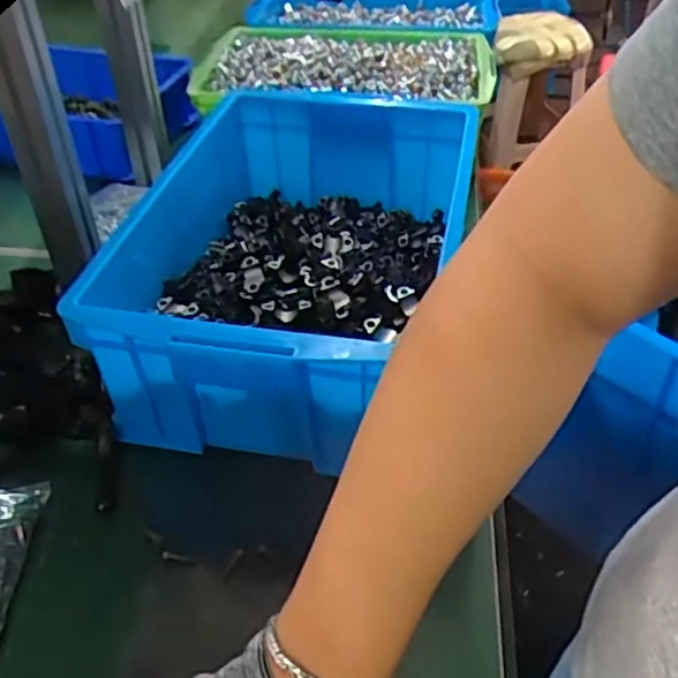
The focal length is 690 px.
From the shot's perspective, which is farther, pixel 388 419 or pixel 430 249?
pixel 430 249

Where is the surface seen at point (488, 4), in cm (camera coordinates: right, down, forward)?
(27.8, -62.4, 128.3)

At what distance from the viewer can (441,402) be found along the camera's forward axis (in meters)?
0.310

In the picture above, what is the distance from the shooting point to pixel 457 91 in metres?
0.948

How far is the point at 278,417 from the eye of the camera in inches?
22.65

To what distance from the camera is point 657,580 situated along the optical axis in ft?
0.880

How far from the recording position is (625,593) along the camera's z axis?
0.289m

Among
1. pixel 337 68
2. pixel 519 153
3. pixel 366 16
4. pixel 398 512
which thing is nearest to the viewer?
pixel 398 512

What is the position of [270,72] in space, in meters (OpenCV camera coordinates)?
(-0.094, -0.366, 0.945)

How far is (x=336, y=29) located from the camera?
3.571 ft

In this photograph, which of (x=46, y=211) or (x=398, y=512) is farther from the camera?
(x=46, y=211)

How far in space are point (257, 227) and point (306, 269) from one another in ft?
0.510

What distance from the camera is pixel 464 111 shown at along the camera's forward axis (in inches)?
31.38

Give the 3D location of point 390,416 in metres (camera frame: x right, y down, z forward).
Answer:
(0.024, 0.036, 0.318)

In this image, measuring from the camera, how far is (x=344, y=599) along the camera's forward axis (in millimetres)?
311

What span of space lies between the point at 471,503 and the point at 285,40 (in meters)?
0.866

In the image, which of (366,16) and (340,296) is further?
(366,16)

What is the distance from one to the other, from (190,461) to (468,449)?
365 mm

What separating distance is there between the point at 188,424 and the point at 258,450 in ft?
0.217

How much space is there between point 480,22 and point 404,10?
0.143 m

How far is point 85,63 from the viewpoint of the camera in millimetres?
998

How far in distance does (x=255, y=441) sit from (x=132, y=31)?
48.4 cm

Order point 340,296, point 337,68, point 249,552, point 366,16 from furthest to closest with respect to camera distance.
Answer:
point 366,16, point 337,68, point 340,296, point 249,552
